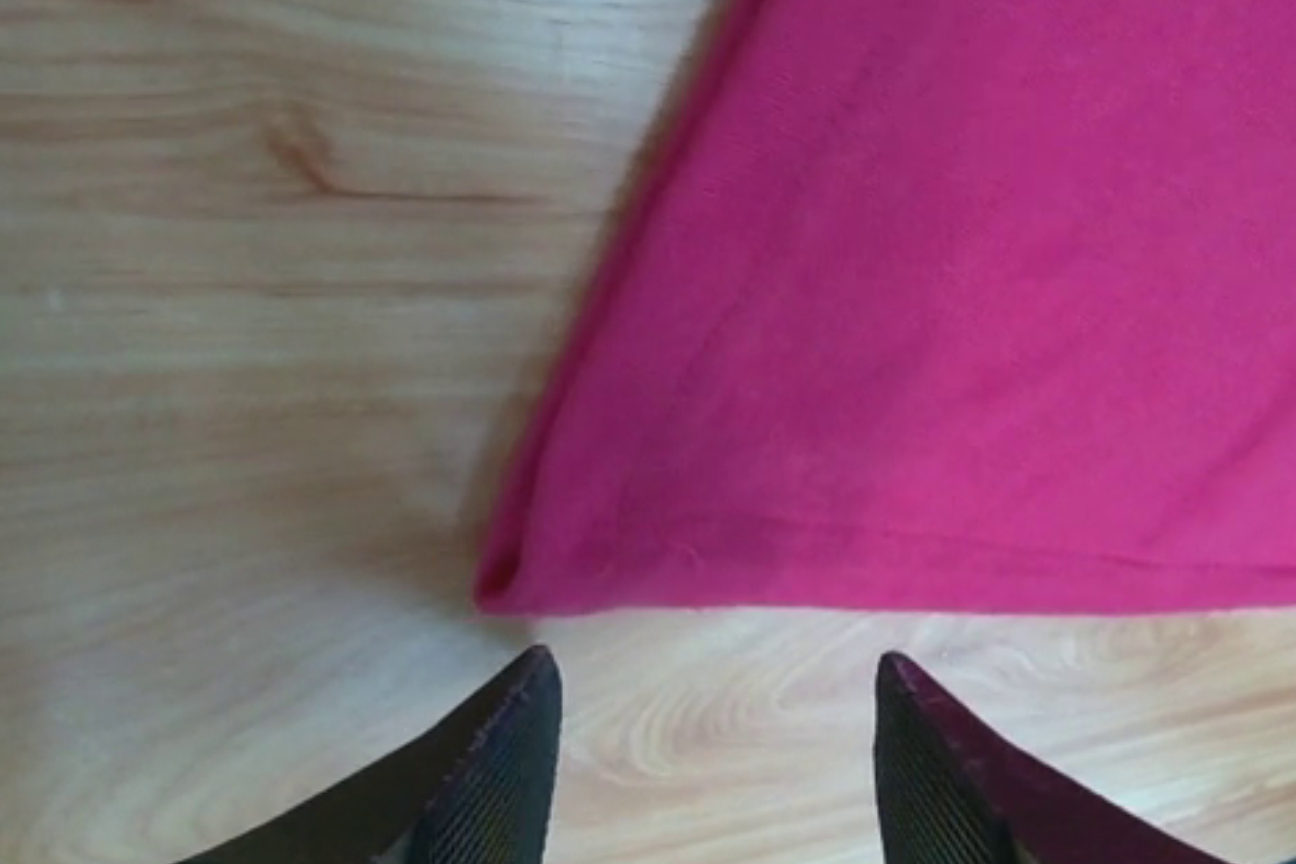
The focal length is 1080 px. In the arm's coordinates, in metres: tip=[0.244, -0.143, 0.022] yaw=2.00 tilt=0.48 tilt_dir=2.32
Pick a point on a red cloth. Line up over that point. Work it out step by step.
Red cloth: pixel (1106, 239)
Going straight down, the gripper lands at: (670, 618)
Gap right in the picture ≈ 0.067 m
Gap up in the picture ≈ 0.046 m
Picture right, in the arm's axes = (cos(yaw), sin(yaw)) = (cos(2.00), sin(2.00)) = (-0.416, 0.909)
Picture up, in the arm's axes = (-sin(yaw), cos(yaw)) = (-0.909, -0.416)
Move = gap right * picture right + gap up * picture up = 0.067 * (-0.416, 0.909) + 0.046 * (-0.909, -0.416) = (-0.070, 0.042) m
New position = tip + move = (0.244, -0.143) + (-0.070, 0.042) = (0.174, -0.101) m
Distance to move = sqrt((-0.070)^2 + 0.042^2) = 0.082 m
Lined up already (within 0.02 m)? 0.082 >= 0.02, so no
